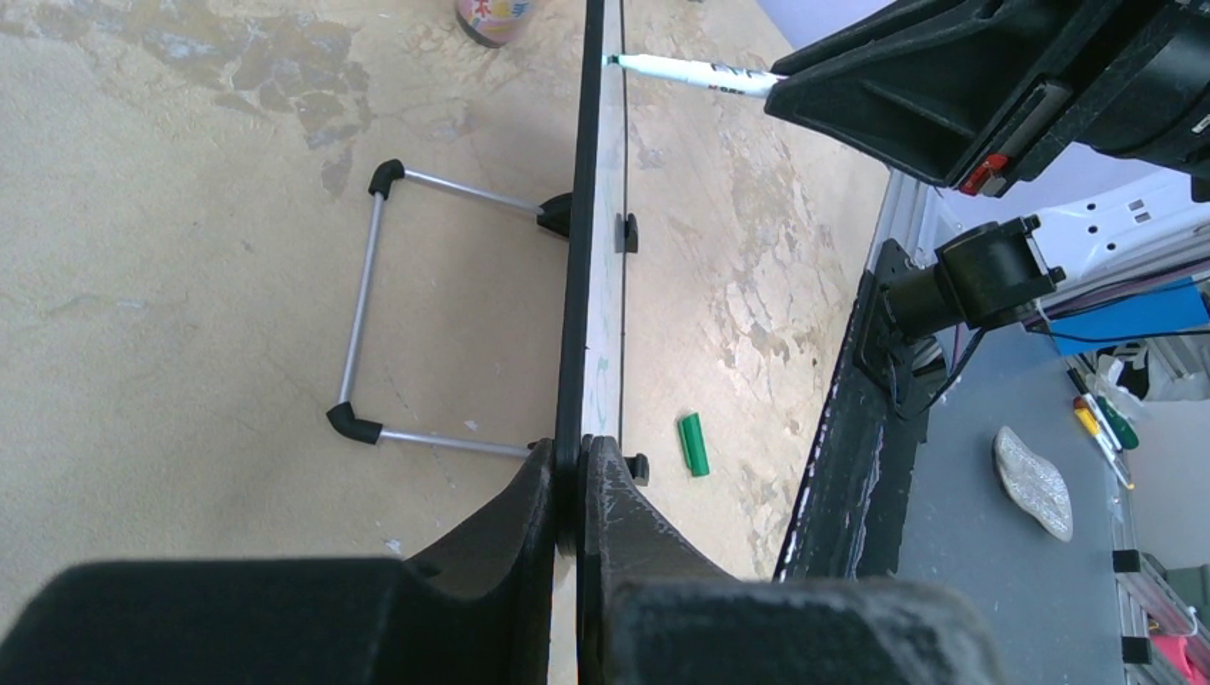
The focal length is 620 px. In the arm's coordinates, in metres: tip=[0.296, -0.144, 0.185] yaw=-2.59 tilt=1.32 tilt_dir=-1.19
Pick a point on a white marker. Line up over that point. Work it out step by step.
White marker: pixel (717, 77)
Going straight down, the gripper lands at: (386, 538)
Error right in the image ≈ 0.060 m
Error up in the image ≈ 0.165 m
Image right, in the arm's axes = (cos(yaw), sin(yaw)) = (cos(-2.59), sin(-2.59)) = (-0.852, -0.524)
Image up, in the arm's axes = (-sin(yaw), cos(yaw)) = (0.524, -0.852)
Move = error right · image right + error up · image up = 0.060 · (-0.852, -0.524) + 0.165 · (0.524, -0.852) = (0.035, -0.172) m
Goal = tip + move = (0.296, -0.144) + (0.035, -0.172) = (0.331, -0.316) m
Distance to move = √(0.035² + (-0.172)²) = 0.176 m
Lined up before moving (within 0.02 m)? 0.176 ≥ 0.02, so no
